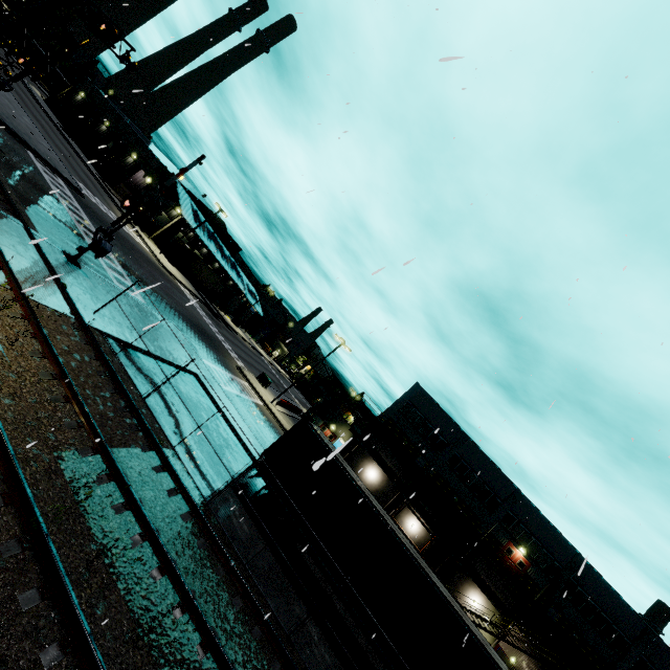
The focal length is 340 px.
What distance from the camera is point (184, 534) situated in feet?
26.6

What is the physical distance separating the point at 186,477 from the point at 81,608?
5386 millimetres

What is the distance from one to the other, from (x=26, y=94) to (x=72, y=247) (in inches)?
1849

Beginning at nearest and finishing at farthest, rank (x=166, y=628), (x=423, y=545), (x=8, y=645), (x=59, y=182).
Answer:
(x=8, y=645), (x=166, y=628), (x=59, y=182), (x=423, y=545)

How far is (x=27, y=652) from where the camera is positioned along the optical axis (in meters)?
4.04

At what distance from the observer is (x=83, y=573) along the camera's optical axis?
532 cm

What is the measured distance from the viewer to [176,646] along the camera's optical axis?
5.86 m

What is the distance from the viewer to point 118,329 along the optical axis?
539 inches

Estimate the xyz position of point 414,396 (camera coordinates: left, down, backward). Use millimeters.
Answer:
(-10020, 7764, -42469)

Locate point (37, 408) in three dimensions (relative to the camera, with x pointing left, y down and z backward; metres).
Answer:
(6.27, 1.55, -7.05)

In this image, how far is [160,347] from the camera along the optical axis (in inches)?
658

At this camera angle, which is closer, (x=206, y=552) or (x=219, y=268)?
(x=206, y=552)

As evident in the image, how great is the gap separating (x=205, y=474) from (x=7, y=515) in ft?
25.7

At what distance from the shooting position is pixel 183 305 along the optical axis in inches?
1304

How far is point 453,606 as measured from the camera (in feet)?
37.1

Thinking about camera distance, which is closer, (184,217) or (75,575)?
(75,575)

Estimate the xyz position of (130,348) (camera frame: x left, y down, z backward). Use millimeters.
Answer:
(8496, 543, -13906)

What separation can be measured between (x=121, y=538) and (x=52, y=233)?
51.4 feet

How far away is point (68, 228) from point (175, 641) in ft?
68.2

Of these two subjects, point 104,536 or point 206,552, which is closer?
point 104,536

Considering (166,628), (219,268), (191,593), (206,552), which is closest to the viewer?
(166,628)

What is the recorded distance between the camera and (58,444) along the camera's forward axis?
683 cm

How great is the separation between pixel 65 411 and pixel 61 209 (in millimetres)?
18313
